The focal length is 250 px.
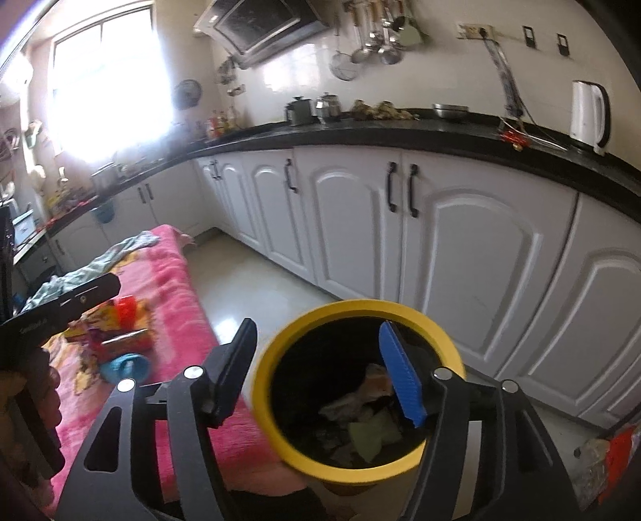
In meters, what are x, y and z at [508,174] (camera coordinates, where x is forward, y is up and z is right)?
(0.329, 0.162, 0.349)

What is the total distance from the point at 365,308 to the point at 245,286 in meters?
1.066

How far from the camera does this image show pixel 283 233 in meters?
1.069

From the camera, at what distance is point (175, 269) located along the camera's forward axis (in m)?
0.453

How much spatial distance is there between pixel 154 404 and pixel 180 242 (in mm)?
813

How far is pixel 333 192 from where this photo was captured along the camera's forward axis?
71.4 cm

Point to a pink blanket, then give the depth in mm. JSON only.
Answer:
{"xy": [176, 297], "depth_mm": 375}

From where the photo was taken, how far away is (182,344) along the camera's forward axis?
28.6 centimetres

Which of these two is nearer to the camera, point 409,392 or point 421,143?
point 409,392

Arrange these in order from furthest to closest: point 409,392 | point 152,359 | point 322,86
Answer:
point 322,86 → point 152,359 → point 409,392

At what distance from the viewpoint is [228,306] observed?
1.212m

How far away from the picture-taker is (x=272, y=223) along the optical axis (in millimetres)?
1105

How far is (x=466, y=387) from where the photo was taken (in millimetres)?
65

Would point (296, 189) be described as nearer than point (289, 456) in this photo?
No

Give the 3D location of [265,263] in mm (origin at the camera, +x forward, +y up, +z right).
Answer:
(1468, -3, -320)

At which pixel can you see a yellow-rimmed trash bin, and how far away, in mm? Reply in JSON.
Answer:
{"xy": [361, 309], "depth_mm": 374}

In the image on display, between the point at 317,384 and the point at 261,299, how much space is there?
0.860 meters

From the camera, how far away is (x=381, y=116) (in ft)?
2.695

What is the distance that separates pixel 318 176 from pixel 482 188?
481 mm
